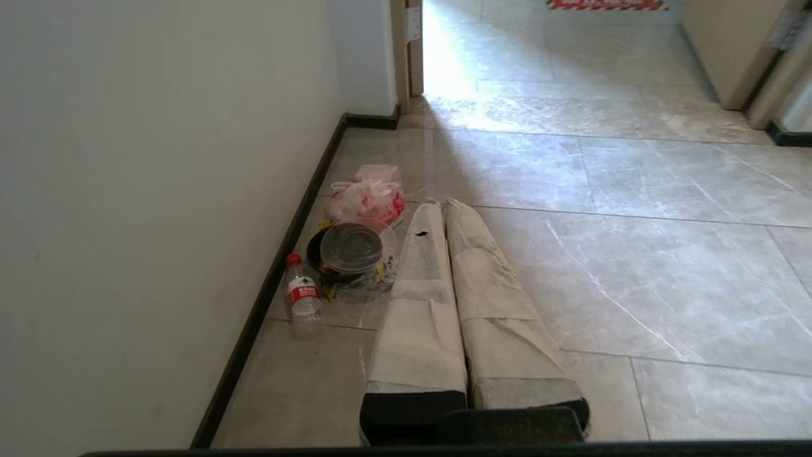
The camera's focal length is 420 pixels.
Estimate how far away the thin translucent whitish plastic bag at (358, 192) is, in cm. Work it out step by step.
Physical span ~ 17.2 cm
Opposite edges: (334, 191), (402, 195)
Apparent span = sqrt((402 - 334)**2 + (195 - 191)**2) = 68 px
Depth = focal length * physical span / apparent span = 420 * 17.2 / 68 = 106.2 cm
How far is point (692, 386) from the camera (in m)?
0.770
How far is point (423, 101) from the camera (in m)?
1.548
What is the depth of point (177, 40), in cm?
59.5
